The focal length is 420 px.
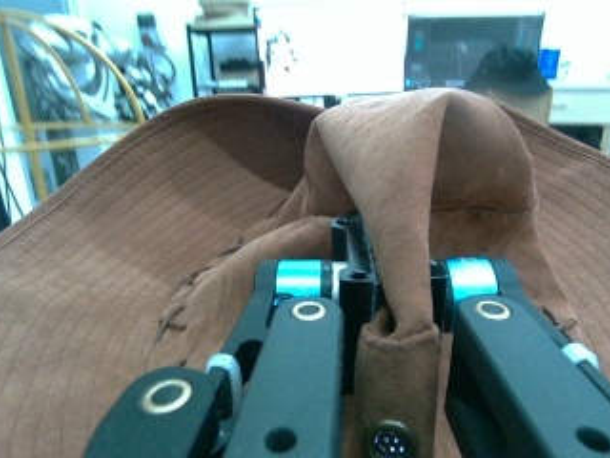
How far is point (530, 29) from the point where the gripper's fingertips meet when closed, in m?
1.988

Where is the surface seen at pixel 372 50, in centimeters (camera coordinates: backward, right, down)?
(-175.1, 29.1, -76.2)

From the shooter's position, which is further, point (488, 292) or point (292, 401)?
point (488, 292)

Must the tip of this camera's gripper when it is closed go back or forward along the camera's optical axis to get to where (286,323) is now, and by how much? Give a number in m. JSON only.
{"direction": "back", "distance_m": 0.041}

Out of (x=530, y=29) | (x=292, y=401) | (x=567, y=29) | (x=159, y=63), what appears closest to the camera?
(x=292, y=401)

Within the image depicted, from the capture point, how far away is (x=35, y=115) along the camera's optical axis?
9.002 feet

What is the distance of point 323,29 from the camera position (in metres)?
1.734

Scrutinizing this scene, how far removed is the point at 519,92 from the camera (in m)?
1.407

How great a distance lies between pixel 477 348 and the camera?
0.064 meters

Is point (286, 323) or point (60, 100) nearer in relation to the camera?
point (286, 323)

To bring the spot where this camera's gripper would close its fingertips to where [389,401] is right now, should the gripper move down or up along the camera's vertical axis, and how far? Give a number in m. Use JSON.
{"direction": "down", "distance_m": 0.024}

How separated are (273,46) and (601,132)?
1.960 m

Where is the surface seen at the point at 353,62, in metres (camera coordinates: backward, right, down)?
(-1.766, 0.211, -0.716)

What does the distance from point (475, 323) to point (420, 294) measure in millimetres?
11

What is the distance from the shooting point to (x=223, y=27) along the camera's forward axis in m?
3.116

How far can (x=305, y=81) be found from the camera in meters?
1.800

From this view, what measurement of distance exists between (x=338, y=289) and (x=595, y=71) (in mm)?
3073

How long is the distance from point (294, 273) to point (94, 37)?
11.099ft

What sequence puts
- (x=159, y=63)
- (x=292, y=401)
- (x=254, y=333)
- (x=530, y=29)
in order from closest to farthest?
1. (x=292, y=401)
2. (x=254, y=333)
3. (x=530, y=29)
4. (x=159, y=63)

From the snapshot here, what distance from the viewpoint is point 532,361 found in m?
0.059

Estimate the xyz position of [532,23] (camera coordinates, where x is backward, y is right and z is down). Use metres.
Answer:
(-1.652, 0.947, -0.852)

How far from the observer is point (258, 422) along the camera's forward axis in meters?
0.051

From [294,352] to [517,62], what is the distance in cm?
166.3

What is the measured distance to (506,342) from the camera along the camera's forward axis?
2.50 inches

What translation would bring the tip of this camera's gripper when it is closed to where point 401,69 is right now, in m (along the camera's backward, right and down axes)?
(-1.656, 0.403, -0.696)

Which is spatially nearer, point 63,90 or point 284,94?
point 284,94

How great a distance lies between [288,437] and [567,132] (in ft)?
9.352
